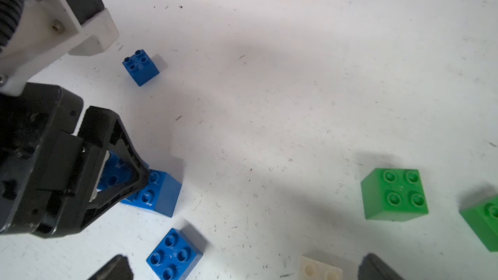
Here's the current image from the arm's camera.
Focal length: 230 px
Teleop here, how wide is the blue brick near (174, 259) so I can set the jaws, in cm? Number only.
3.5

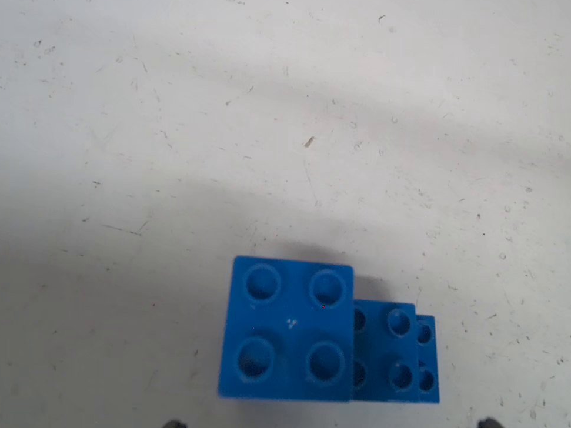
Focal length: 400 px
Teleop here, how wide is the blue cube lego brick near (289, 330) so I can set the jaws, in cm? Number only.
3.0

